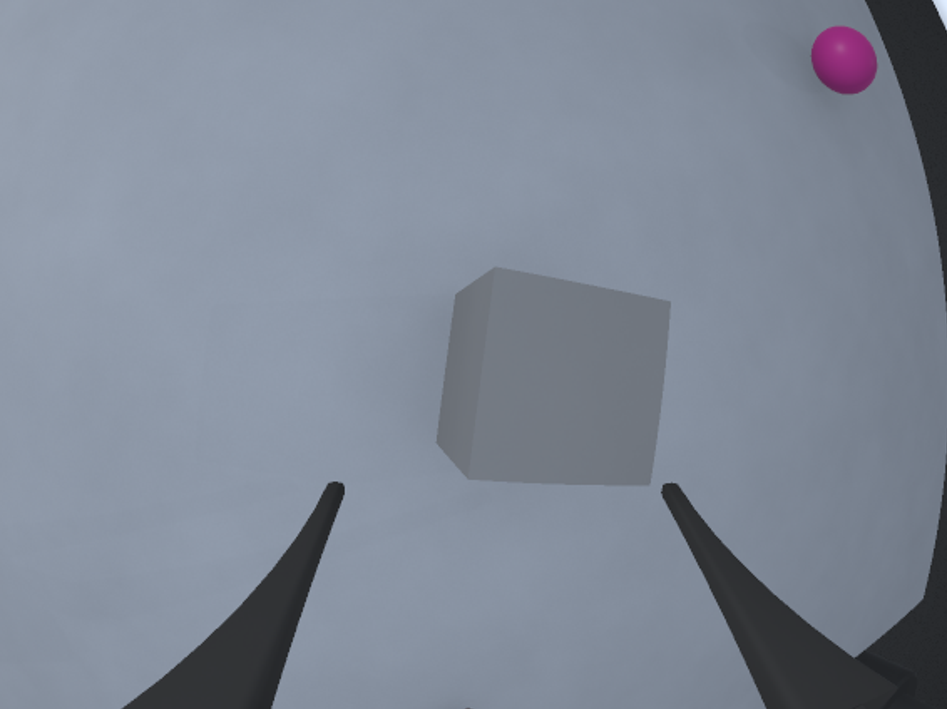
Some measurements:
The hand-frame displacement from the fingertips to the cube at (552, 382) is 0.3 in right, 1.5 in up and 0.5 in back.
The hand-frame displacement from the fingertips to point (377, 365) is 1.4 in left, 1.1 in up and 0.9 in forward.
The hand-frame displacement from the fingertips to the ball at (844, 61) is 7.1 in right, 6.2 in up and 3.8 in forward.
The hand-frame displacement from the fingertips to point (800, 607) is 6.0 in right, 4.2 in down and 0.7 in forward.
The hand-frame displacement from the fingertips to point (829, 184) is 6.7 in right, 3.6 in up and 3.9 in forward.
